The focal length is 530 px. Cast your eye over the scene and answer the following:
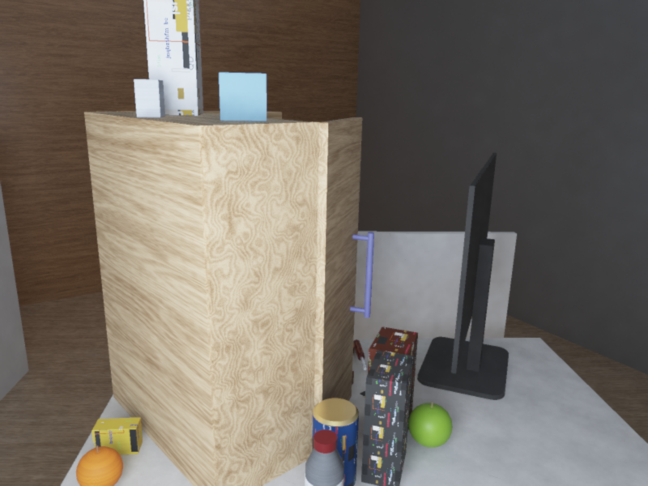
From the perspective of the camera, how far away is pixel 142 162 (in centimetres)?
70.8

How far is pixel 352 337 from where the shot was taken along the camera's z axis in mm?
959

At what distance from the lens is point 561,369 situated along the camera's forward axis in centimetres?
111.8

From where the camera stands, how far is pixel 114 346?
92.9cm

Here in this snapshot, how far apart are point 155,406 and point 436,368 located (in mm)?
563

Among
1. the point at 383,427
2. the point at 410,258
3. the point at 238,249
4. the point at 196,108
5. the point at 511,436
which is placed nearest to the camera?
the point at 238,249

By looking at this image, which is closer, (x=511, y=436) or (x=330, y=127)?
(x=330, y=127)

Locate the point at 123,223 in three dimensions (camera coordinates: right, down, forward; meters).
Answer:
(-0.304, -0.030, 0.797)

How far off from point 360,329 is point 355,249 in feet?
1.994

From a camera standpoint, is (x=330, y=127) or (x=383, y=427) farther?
(x=383, y=427)

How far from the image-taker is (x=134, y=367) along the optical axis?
0.869 metres

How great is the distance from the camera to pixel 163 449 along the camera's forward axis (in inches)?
32.90

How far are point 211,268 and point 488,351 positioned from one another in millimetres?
769

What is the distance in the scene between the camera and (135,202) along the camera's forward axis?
2.454 feet

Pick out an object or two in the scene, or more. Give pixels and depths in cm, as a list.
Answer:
- cube [243, 96]: 68.7 cm
- block [149, 98]: 72.4 cm
- bottle [324, 462]: 65.4 cm
- box [119, 434]: 81.9 cm

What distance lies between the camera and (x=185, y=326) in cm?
69.6

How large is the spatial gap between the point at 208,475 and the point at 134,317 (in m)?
0.270

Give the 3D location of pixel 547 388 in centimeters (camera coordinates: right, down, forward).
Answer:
(44.4, 28.9, 104.6)
